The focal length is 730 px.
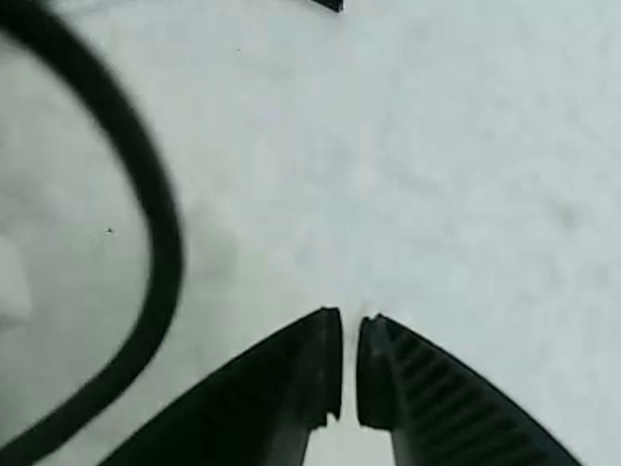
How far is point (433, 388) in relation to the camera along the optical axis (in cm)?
11.5

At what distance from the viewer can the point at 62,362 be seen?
0.23 meters

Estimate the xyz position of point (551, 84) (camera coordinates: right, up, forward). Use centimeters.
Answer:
(7.7, 4.8, 22.9)

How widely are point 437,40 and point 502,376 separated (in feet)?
0.36

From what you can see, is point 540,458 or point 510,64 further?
point 510,64

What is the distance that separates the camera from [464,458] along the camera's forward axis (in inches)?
3.76

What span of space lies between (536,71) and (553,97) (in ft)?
0.03

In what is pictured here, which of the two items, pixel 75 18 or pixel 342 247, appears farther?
pixel 75 18

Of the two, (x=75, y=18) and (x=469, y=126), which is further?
(x=75, y=18)

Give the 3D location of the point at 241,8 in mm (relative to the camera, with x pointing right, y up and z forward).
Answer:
(-23, 75, 251)

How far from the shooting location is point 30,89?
255 mm

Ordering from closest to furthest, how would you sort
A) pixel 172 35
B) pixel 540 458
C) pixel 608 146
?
pixel 540 458 → pixel 608 146 → pixel 172 35

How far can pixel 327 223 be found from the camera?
22.9 cm

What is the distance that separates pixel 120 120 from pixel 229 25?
4.8 cm

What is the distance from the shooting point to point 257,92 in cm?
24.3

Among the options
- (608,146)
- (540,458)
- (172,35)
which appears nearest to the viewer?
(540,458)

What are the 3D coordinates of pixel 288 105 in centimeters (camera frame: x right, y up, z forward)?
(-0.7, 4.1, 24.0)

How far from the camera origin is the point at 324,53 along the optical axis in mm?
243

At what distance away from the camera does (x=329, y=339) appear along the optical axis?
13.5cm

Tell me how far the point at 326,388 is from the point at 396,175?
0.367ft

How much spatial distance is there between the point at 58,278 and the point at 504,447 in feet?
0.57

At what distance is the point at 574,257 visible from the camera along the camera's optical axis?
21.5 centimetres

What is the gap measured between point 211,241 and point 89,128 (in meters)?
0.06
